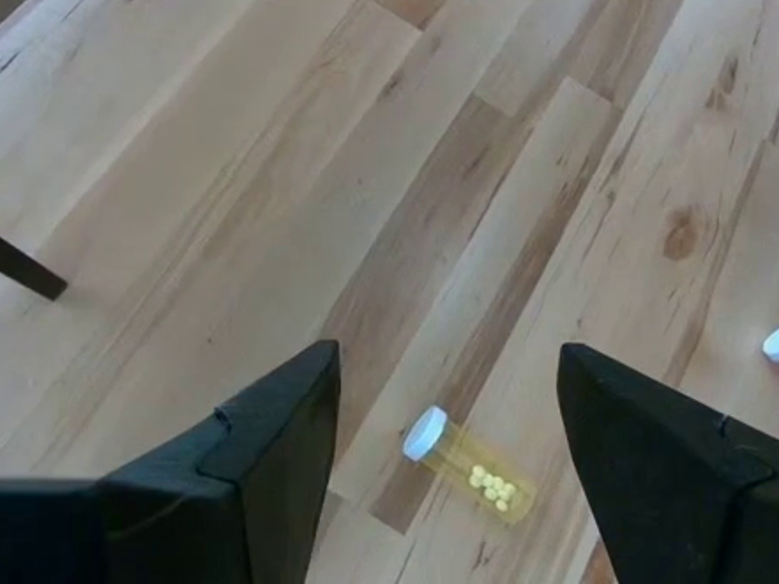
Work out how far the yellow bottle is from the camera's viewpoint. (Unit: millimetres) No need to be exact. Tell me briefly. Maybe 285 millimetres.
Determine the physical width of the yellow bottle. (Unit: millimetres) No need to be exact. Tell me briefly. Close to 24 millimetres.
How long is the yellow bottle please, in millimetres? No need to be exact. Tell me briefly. Around 71 millimetres, longest side.
